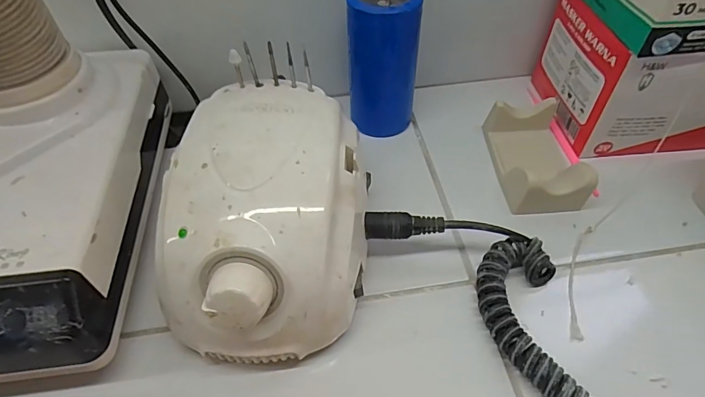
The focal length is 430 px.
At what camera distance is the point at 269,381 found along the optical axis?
0.745 ft

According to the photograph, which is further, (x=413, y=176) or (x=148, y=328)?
(x=413, y=176)

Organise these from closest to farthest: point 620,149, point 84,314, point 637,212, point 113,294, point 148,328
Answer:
point 84,314 → point 113,294 → point 148,328 → point 637,212 → point 620,149

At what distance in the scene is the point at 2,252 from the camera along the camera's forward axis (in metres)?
0.20

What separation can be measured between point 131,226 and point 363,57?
184 millimetres

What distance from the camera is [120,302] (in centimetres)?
22.8

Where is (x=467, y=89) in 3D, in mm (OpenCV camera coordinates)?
(116, -111, 439)

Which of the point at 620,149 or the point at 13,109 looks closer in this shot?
the point at 13,109

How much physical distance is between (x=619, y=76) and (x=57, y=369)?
34.8cm

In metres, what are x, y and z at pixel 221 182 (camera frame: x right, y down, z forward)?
(-0.063, -0.008, 0.209)

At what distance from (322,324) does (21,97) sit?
20.8cm

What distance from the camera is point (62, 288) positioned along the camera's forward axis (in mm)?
191

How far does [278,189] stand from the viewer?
207 mm

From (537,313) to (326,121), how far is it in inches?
6.34

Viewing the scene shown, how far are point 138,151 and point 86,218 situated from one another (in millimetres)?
71

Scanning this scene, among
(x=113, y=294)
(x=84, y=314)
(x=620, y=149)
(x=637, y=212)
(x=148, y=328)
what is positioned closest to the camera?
(x=84, y=314)

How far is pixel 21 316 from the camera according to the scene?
0.617ft

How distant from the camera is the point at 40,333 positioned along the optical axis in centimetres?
19.1

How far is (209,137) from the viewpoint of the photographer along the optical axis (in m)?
0.23

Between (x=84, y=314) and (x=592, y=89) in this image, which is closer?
(x=84, y=314)

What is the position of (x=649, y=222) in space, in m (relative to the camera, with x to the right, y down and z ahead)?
(0.193, 0.015, 0.282)

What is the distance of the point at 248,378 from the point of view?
228 millimetres
